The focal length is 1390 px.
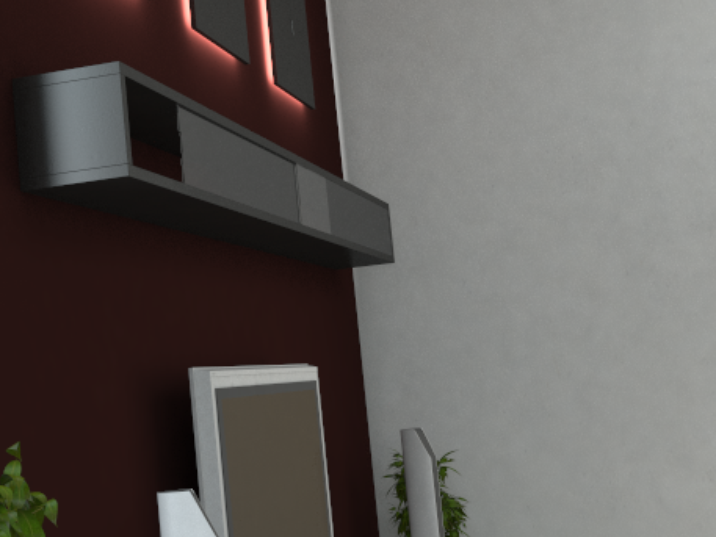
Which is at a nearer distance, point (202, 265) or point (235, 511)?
point (235, 511)

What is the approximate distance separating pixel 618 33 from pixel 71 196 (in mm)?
4214

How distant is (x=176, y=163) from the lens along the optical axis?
4.82m

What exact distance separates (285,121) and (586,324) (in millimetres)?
1946

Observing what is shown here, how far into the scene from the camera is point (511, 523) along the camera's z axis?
7.22 metres

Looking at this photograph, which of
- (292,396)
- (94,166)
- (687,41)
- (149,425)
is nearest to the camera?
(94,166)

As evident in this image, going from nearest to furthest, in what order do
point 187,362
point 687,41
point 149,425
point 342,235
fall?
point 149,425 < point 187,362 < point 342,235 < point 687,41

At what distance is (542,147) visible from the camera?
730 centimetres

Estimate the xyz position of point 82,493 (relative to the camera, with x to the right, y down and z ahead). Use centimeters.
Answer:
(-75, 61, 374)

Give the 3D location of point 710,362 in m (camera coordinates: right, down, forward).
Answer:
(1.74, 0.47, 7.06)

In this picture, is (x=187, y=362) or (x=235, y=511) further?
(x=187, y=362)

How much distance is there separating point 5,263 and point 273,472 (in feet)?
5.59

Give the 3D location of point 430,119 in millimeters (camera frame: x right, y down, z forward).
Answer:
(378, -791, 7432)

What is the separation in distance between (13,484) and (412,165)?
5.65 m

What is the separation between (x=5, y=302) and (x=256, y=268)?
229 centimetres

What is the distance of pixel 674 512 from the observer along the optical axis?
7.05 m

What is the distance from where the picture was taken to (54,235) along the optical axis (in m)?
3.75

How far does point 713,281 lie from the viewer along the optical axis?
708 cm

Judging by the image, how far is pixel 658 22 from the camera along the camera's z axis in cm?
721

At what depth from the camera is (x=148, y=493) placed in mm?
4208

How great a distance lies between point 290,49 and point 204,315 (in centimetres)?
193

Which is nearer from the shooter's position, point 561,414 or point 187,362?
point 187,362

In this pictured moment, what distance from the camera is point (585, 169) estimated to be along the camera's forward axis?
23.8ft
